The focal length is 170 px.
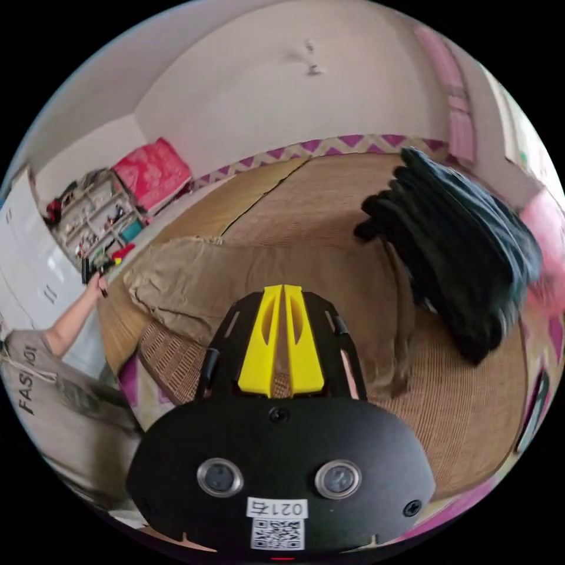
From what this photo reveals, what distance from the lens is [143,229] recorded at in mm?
2093

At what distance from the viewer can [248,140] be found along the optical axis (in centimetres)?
162.0

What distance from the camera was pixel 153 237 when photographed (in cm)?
122.6

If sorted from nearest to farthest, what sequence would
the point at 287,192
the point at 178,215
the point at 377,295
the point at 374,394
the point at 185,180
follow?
1. the point at 374,394
2. the point at 377,295
3. the point at 287,192
4. the point at 178,215
5. the point at 185,180

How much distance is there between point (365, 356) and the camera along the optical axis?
25.0 cm

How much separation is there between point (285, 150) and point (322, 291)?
2.056 m

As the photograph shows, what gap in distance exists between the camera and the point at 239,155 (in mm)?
1807

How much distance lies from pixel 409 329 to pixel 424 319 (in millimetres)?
41

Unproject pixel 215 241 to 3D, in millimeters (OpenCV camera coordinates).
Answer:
(-284, -192, 629)

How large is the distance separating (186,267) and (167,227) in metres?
1.064

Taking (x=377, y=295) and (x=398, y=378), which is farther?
(x=377, y=295)

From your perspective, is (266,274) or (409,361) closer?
(409,361)

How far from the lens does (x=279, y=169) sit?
4.338 feet

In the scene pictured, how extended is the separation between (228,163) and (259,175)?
3.629 ft

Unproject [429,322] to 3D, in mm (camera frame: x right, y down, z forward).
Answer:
(273, 63, 242)

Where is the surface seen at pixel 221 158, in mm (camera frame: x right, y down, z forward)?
(-932, -1919, 1908)

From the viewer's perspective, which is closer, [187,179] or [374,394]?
[374,394]

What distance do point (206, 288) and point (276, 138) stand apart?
2061 mm

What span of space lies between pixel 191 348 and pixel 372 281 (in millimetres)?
465

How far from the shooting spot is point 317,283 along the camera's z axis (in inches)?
14.64

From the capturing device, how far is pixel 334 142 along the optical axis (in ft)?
4.367

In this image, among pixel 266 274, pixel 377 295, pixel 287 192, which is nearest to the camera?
pixel 377 295
